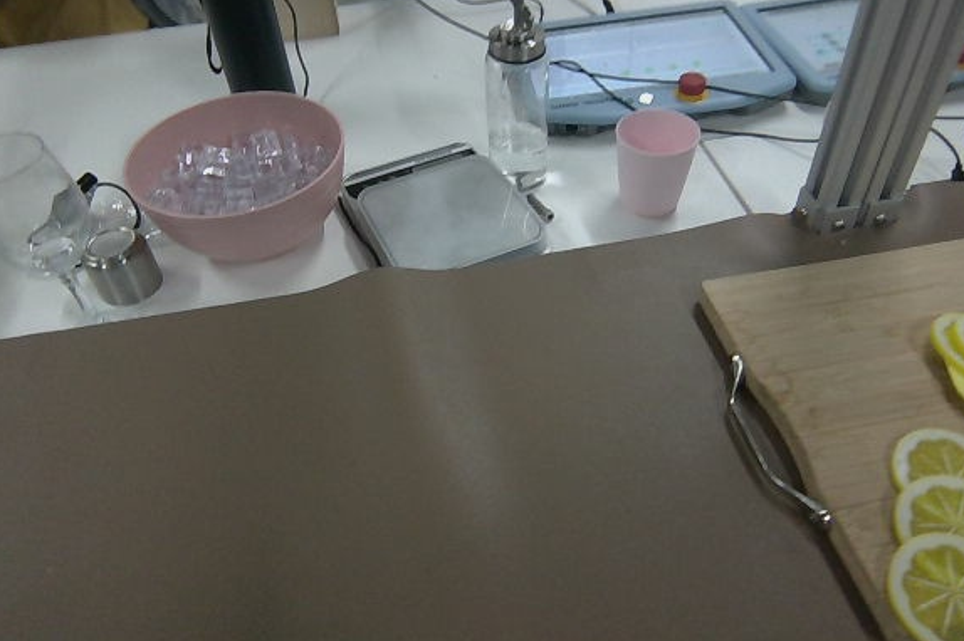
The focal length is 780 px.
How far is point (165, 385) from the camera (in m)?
0.502
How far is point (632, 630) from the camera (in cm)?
38.1
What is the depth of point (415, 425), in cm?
47.1
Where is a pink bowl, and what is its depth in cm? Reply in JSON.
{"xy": [262, 232], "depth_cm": 65.5}
